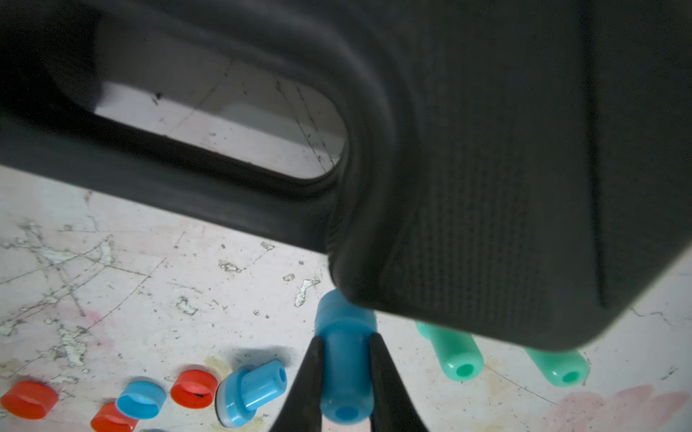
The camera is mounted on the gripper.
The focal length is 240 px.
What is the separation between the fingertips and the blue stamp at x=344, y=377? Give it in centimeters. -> 1.8 centimeters.
